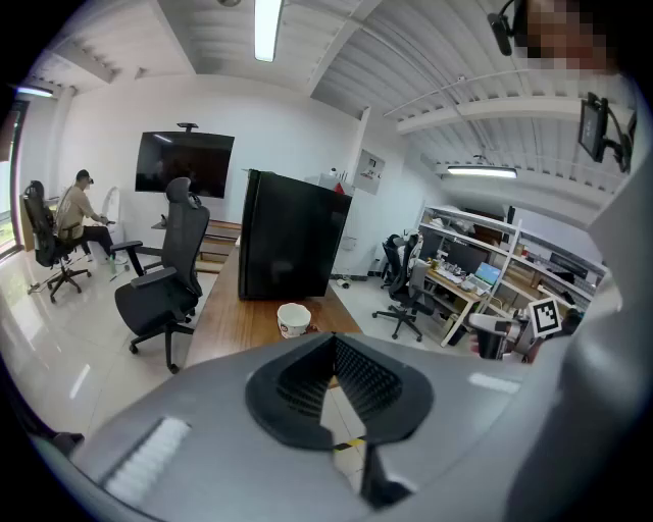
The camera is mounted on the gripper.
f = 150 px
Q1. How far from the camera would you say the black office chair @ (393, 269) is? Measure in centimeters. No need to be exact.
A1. 259

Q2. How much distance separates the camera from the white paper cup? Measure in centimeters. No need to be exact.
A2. 50

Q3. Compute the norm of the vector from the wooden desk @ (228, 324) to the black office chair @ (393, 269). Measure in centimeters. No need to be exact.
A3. 261

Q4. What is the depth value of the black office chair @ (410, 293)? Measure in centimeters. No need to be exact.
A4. 152

